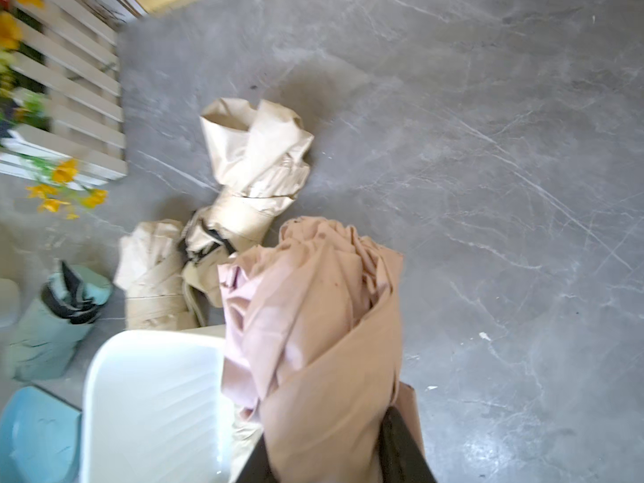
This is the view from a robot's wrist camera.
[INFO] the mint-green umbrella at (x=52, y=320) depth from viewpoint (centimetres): 38
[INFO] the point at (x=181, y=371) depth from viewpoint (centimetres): 28
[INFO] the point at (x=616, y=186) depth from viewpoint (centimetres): 25
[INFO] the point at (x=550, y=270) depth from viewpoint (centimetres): 26
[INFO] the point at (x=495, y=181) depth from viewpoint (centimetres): 28
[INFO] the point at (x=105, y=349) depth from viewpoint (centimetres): 23
